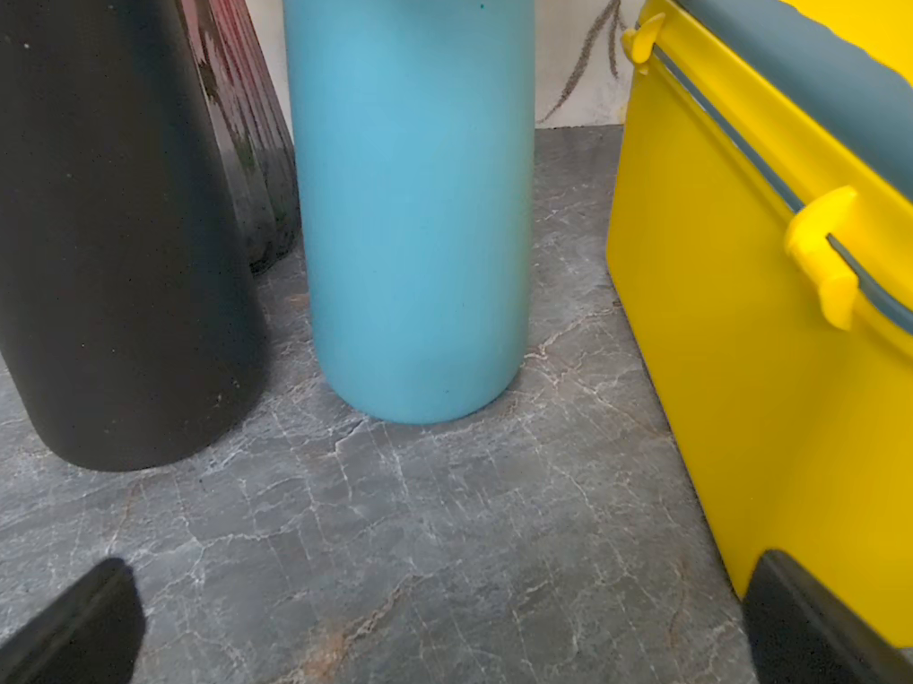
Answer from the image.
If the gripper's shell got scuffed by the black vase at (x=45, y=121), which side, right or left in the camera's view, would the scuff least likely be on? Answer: right
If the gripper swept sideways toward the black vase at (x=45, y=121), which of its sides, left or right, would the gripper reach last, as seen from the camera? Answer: left
